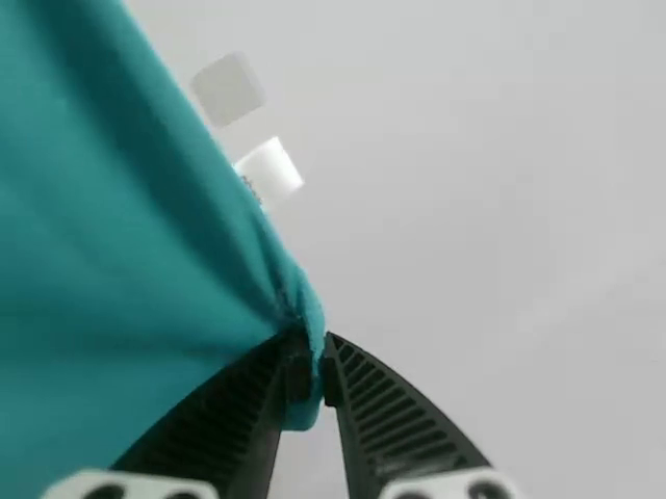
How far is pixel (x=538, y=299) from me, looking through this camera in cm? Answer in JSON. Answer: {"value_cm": 35.8}
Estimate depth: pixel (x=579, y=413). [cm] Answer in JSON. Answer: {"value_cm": 37.3}
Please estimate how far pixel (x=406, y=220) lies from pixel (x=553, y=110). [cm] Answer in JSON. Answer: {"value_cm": 13.4}
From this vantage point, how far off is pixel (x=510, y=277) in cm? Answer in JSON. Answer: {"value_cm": 35.4}
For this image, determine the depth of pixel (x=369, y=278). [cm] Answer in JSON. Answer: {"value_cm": 34.3}
